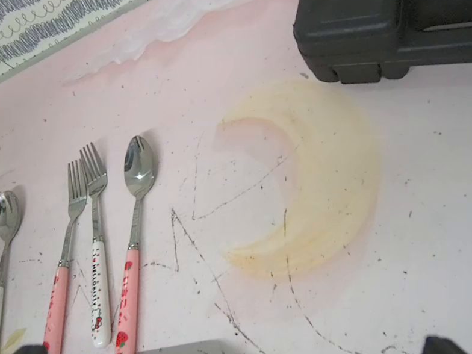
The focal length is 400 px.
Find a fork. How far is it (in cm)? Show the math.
Position in the image: (97, 171)
Endpoints: (92, 142), (104, 347)
Size in the image = sqrt((104 - 92)^2 + (347 - 142)^2) = 205 px
Real size ≈ 19.1 cm
Distance from the camera = focal length * real size / size in the image = 400 * 19.1 / 205 = 37.3 cm
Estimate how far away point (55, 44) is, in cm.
59.0
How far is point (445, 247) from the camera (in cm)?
24.0
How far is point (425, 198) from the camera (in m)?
0.257
